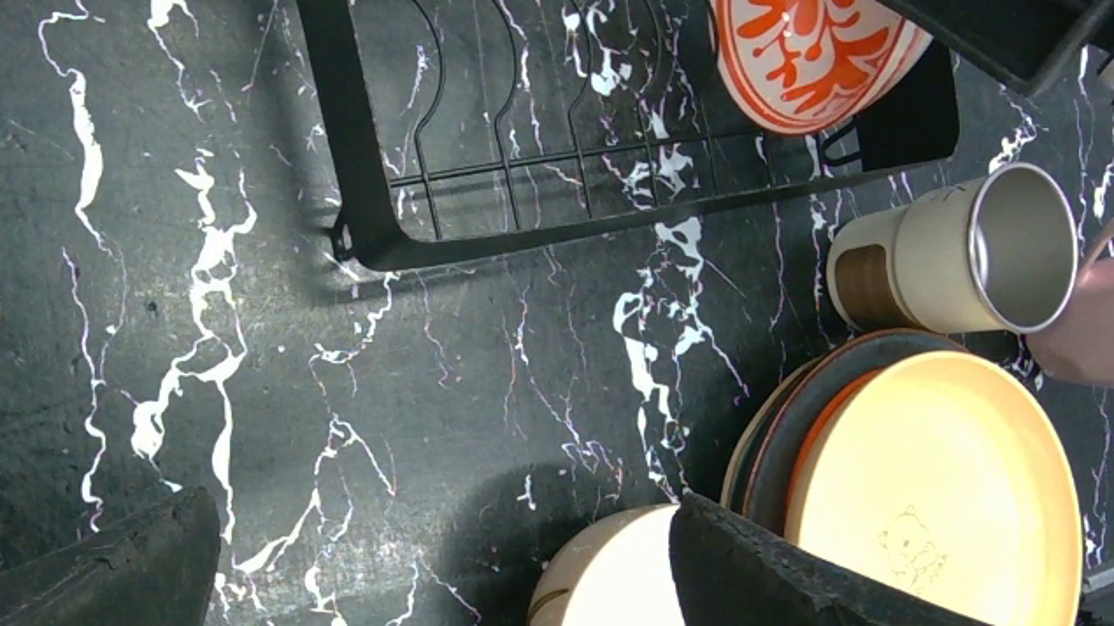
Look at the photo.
Query: Grasp planning: width of the cup at pixel (956, 263)?
Result: Approximately 0.067 m.
Query: Along the viewing direction, how far away is the cup at pixel (956, 263)?
Result: Approximately 0.336 m.
Query: How far is the yellow plate at pixel (935, 497) located from the cup at pixel (956, 263)?
Result: Approximately 0.121 m.
